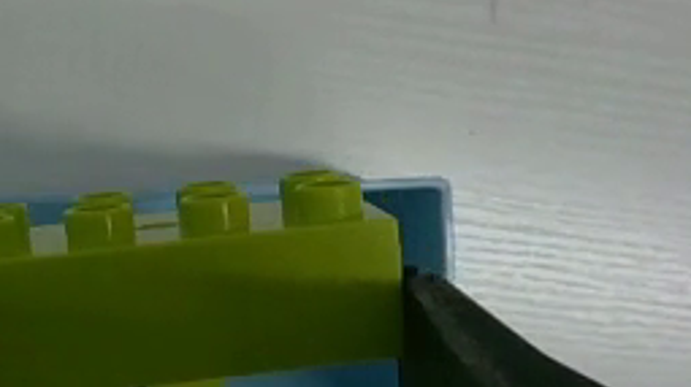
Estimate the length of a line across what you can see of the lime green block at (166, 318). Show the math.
Physical size: about 2.1 cm
Endpoints: (155, 227), (175, 382)
Apparent size = sqrt((175 - 155)^2 + (382 - 227)^2) = 156 px
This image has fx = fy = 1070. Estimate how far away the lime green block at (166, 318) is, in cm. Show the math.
Depth = focal length * physical size / apparent size = 1070 * 2.1 / 156 = 14.4 cm
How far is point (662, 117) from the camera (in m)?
0.301
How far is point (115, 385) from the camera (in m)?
0.141
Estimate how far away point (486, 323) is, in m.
0.119
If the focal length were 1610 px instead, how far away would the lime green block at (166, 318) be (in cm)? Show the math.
Depth = focal length * physical size / apparent size = 1610 * 2.1 / 156 = 21.7 cm
